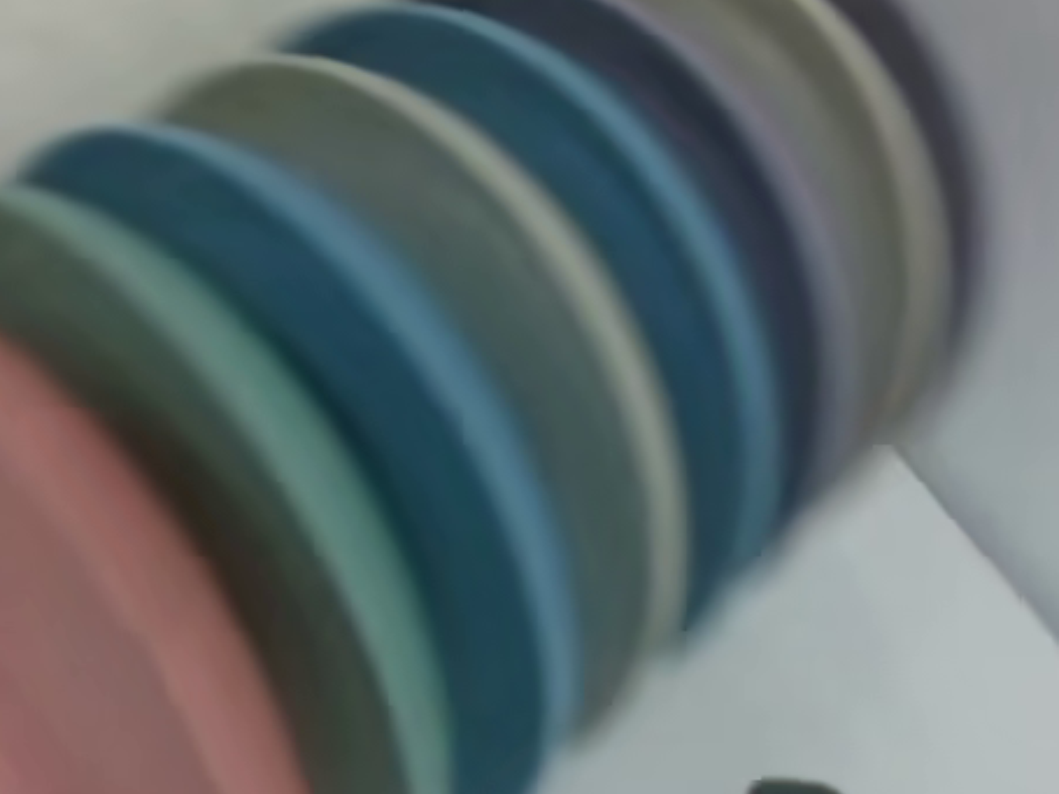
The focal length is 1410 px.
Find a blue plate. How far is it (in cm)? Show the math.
Pixel: (285, 252)
Opposite edges: (161, 129), (556, 742)
Size in pixels = √((556 − 161)² + (742 − 129)²) = 729 px
Physical size ≈ 15.2 cm
Distance from the camera = focal length × physical size / size in pixels = 1410 × 15.2 / 729 = 29.4 cm
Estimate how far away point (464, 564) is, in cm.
27.5
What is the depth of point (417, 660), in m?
0.269
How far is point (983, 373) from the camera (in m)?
0.564
